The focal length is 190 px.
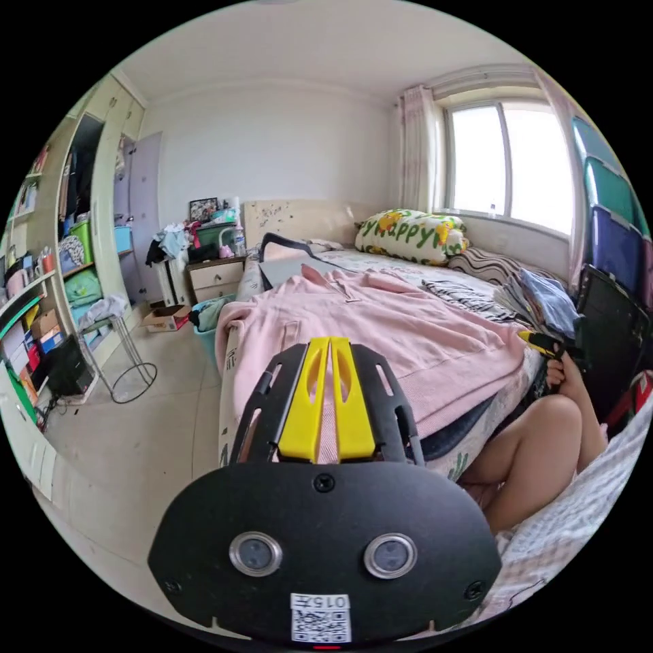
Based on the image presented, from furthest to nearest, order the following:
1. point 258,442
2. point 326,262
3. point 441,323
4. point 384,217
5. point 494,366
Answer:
1. point 384,217
2. point 326,262
3. point 441,323
4. point 494,366
5. point 258,442

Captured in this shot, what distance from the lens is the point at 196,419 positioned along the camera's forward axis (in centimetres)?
67.3

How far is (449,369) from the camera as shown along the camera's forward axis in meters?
0.285

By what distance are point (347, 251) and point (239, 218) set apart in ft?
3.991

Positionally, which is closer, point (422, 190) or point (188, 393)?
point (188, 393)

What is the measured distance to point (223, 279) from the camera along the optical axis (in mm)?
1505

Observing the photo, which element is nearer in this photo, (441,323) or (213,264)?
(441,323)

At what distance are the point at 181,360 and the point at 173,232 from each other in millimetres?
1122

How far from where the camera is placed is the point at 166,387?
807 millimetres

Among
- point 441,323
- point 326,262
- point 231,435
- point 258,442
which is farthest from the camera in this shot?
point 326,262

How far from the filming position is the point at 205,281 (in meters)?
1.442

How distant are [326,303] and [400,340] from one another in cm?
24.8

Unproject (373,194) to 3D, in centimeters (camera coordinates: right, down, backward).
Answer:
(56.5, -179.7, -205.4)

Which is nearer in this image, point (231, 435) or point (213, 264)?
point (231, 435)

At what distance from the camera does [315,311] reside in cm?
49.0

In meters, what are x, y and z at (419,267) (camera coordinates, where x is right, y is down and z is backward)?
(0.650, -0.477, -1.259)

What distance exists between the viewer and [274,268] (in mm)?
1111

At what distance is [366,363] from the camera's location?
0.099 m

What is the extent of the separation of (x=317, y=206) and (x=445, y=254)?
1.494 meters

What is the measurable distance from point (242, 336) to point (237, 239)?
63.64 inches

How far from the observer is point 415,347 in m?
0.350

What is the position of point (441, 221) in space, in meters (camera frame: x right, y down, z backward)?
(0.892, -0.897, -1.228)

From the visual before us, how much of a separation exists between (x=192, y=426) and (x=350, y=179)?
9.005ft
